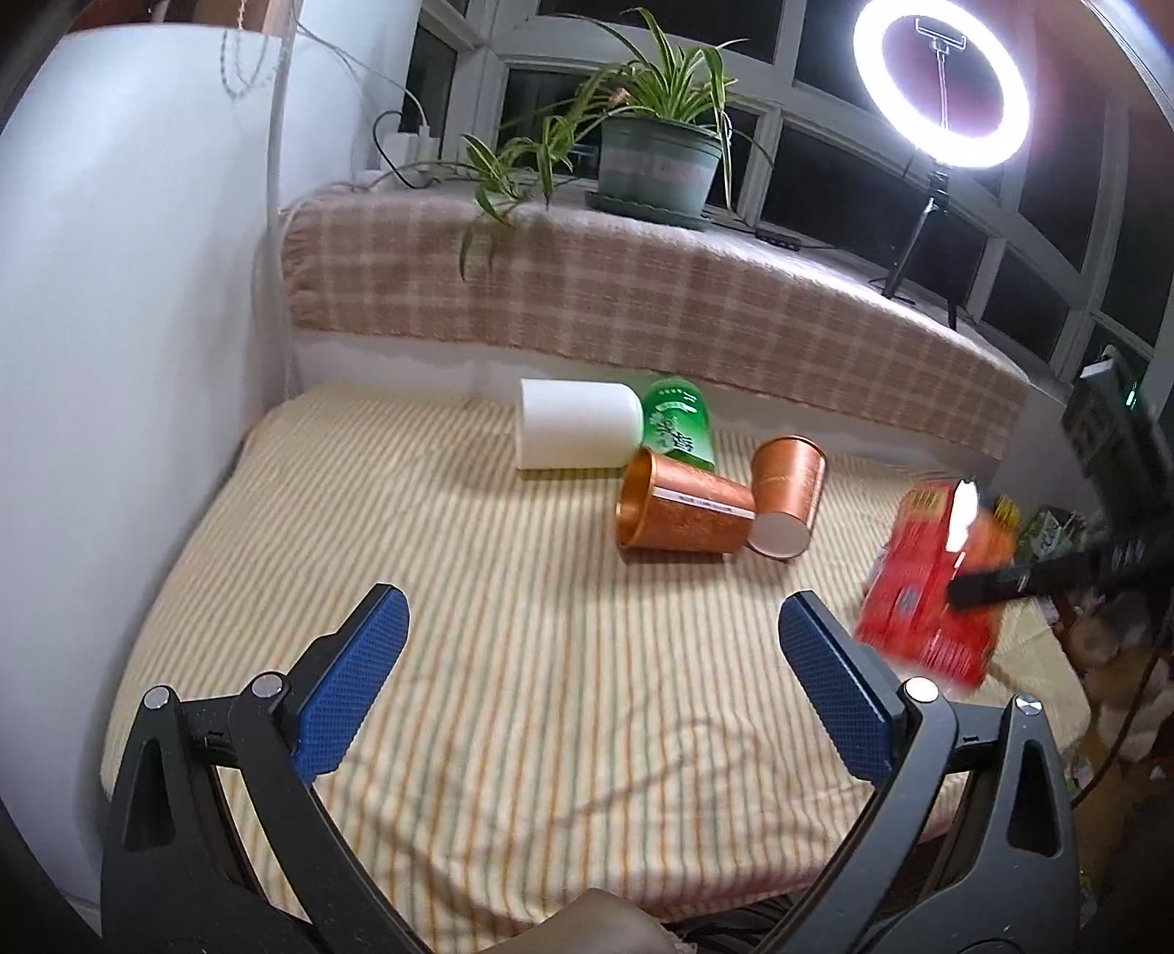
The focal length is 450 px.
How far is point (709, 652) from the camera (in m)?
0.262
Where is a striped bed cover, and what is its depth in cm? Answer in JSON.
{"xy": [585, 717], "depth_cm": 21.7}
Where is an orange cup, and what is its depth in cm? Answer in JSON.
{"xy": [674, 505], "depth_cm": 28.7}
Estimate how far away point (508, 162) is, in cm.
30.5
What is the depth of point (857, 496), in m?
0.430
